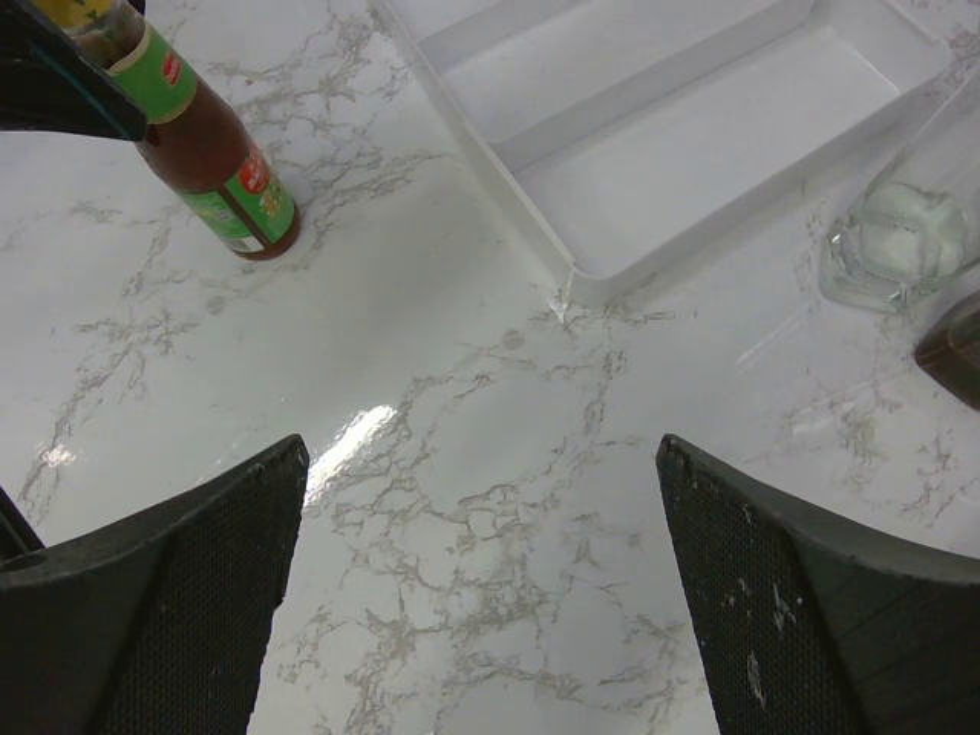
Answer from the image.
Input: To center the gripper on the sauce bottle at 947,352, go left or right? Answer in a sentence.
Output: To bring the tool in line with the sauce bottle at 947,352, nudge it right.
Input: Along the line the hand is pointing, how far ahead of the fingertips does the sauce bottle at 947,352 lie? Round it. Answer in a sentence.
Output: Moving straight along its axis, the tool tip reaches the level of the sauce bottle at 947,352 after 13cm.
